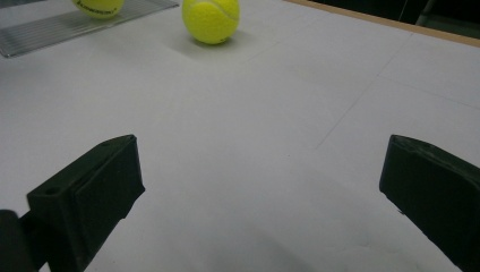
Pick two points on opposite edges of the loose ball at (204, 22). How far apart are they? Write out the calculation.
Actual span ~ 6.0 cm
Edge pixels: (183, 22), (238, 22)
Span in the image = 238 - 183 = 55 px
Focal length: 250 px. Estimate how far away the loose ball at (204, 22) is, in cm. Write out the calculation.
Depth = focal length * actual span / span in the image = 250 * 6.0 / 55 = 27.3 cm
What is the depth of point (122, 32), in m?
0.32
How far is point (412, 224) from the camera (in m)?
0.14
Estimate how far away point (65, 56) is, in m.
0.27
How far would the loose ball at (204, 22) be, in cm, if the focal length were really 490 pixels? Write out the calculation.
Depth = focal length * actual span / span in the image = 490 * 6.0 / 55 = 53.5 cm
